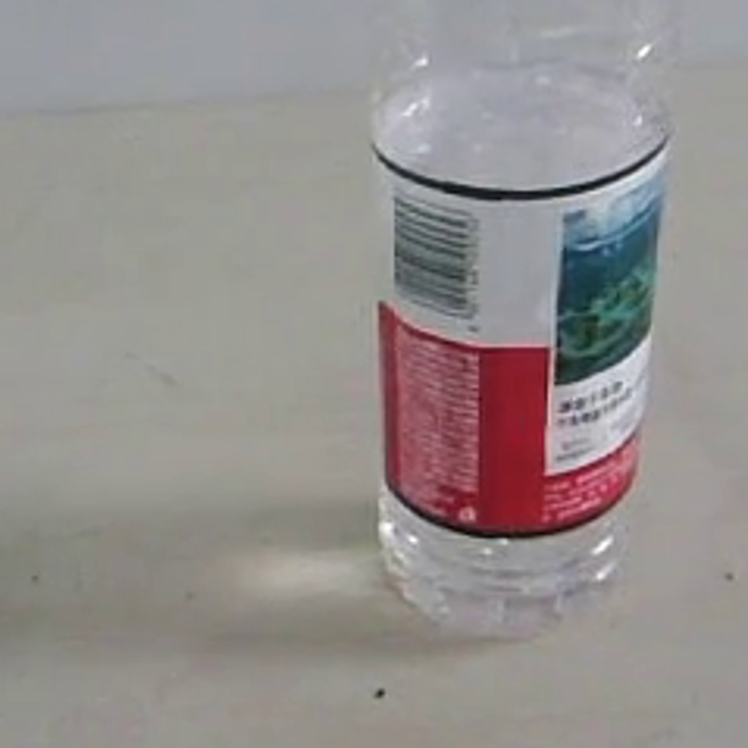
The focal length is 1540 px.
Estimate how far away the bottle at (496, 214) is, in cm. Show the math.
Actual size ≈ 5.7 cm
Opposite edges: (392, 214), (661, 214)
Apparent size = 661 - 392 = 269 px
Depth = focal length × actual size / apparent size = 1540 × 5.7 / 269 = 32.6 cm
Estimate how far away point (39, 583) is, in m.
0.417
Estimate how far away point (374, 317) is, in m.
0.519
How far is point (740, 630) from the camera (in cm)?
38.8
